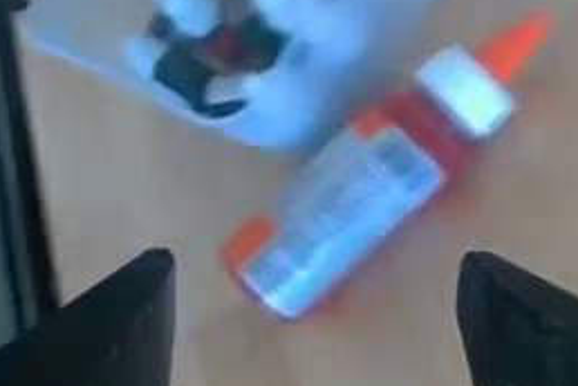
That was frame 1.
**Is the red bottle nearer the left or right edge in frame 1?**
right

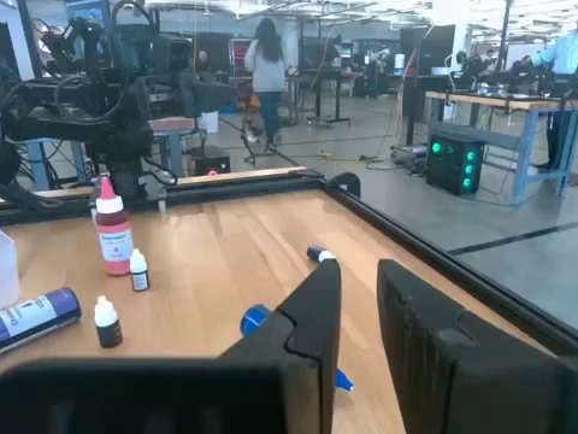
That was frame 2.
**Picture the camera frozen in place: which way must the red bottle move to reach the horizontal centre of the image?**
right

